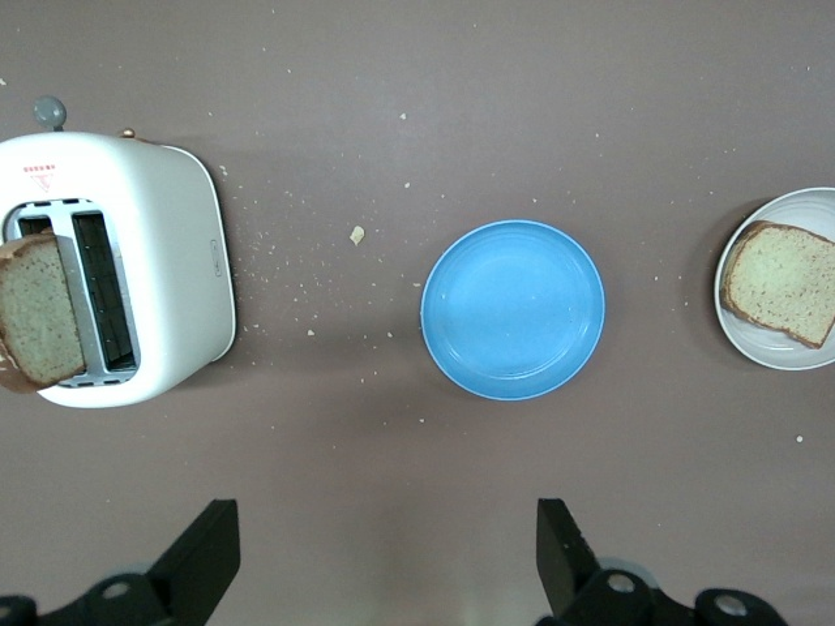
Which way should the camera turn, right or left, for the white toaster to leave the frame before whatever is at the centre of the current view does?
Right.
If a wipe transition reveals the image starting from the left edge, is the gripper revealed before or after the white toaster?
After.
